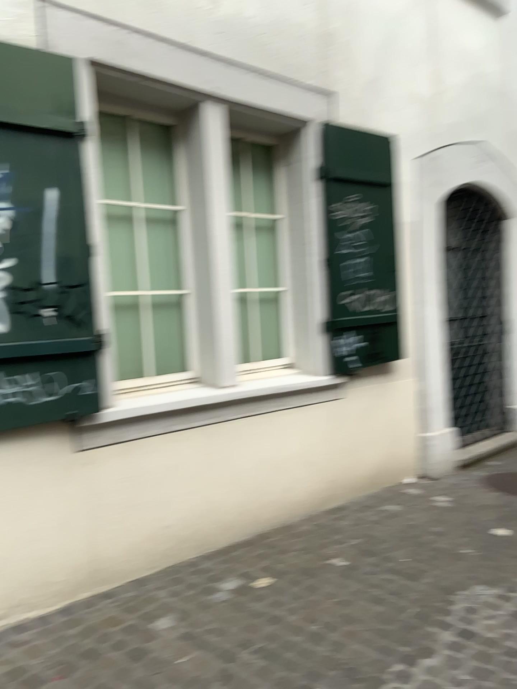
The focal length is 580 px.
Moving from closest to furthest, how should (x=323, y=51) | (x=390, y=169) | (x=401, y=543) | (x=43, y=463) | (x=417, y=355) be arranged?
(x=43, y=463), (x=401, y=543), (x=323, y=51), (x=390, y=169), (x=417, y=355)

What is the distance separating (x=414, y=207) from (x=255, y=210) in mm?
1383

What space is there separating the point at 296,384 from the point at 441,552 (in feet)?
4.24

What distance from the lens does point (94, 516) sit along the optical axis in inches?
110

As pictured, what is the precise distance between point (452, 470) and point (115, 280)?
3178mm

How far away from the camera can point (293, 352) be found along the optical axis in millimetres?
4027

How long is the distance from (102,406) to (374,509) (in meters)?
2.05

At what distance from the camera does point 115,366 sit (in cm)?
329

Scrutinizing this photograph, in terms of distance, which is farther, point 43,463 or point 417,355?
point 417,355

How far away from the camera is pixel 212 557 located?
314 centimetres

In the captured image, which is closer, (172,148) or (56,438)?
(56,438)

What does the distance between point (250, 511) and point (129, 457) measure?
3.00ft

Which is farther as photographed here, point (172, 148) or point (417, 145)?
point (417, 145)

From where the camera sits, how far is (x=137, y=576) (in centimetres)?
292

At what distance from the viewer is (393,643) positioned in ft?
7.62

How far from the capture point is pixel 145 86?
305 centimetres

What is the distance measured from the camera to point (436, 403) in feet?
15.6

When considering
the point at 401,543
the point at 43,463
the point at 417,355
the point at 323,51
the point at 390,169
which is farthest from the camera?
the point at 417,355

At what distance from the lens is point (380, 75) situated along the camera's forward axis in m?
4.18

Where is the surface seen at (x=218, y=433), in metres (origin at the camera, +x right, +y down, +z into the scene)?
(-0.23, 0.56, 3.32)

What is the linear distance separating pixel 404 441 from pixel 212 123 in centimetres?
277

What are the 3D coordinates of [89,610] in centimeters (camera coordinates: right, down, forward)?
(-76, 123, 258)

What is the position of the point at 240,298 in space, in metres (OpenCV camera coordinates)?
(-0.12, -0.26, 3.94)
